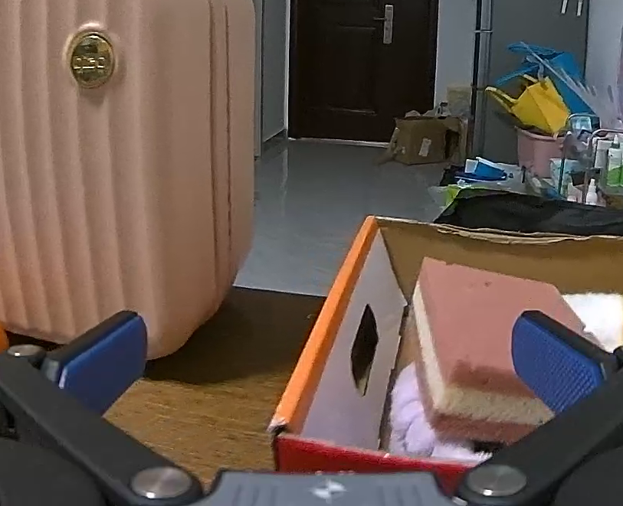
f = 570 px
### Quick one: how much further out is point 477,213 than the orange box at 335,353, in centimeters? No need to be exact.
About 81 centimeters.

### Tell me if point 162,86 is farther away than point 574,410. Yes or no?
Yes.

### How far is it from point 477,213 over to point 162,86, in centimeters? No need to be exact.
About 88 centimeters.

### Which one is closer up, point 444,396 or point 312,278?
Point 444,396.

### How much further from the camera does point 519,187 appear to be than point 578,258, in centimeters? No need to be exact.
About 211 centimeters.

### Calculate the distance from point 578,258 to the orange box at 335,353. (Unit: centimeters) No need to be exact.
About 21 centimeters.

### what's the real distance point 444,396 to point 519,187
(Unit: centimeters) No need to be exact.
About 247 centimeters.

